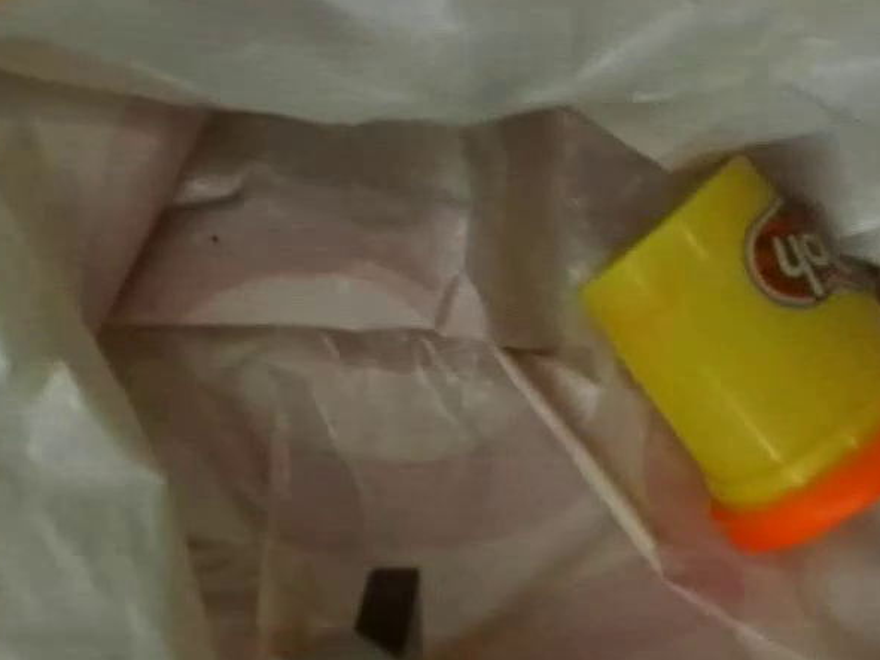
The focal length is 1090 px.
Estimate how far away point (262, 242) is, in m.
0.197
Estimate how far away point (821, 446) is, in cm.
17.7
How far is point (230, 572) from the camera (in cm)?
23.7
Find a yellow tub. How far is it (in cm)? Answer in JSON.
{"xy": [767, 344], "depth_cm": 17.8}
